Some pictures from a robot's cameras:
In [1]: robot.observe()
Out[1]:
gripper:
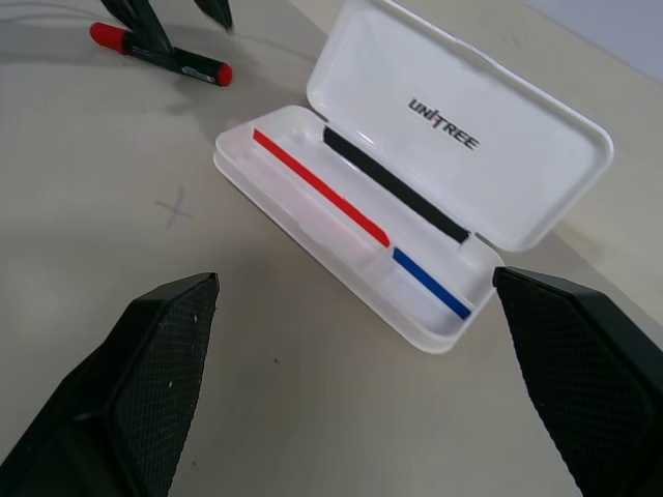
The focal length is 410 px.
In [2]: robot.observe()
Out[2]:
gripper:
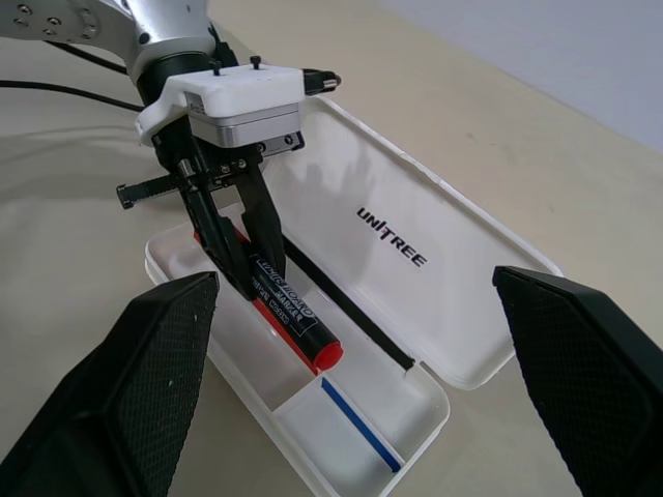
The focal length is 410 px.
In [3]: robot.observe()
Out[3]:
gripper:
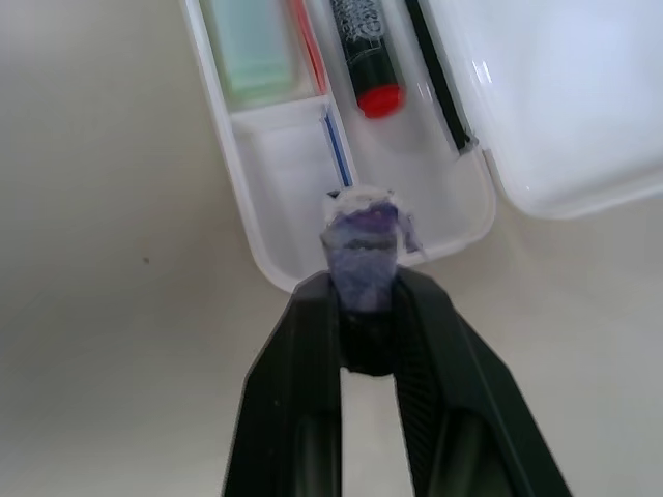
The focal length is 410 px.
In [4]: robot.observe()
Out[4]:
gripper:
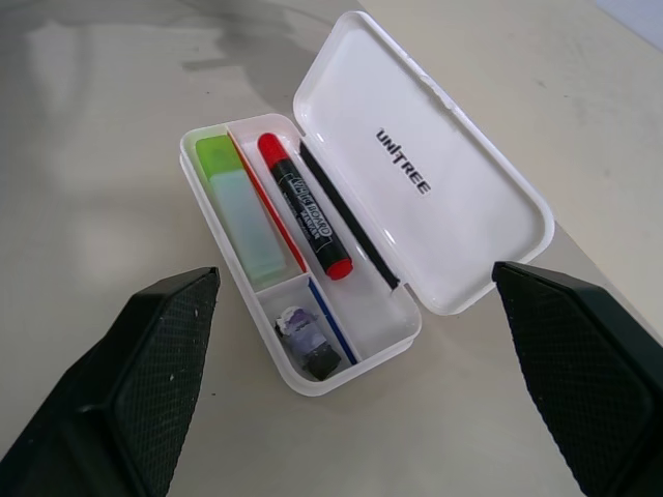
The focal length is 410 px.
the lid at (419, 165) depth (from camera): 26.0 centimeters
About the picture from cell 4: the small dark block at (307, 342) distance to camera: 22.0 centimeters
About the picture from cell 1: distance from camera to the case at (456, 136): 28.2 centimeters
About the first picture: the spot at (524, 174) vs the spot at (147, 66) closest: the spot at (524, 174)
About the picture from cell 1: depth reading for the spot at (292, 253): 24.5 centimeters
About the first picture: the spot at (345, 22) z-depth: 29.7 centimeters
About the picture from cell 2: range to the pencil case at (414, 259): 26.6 centimeters
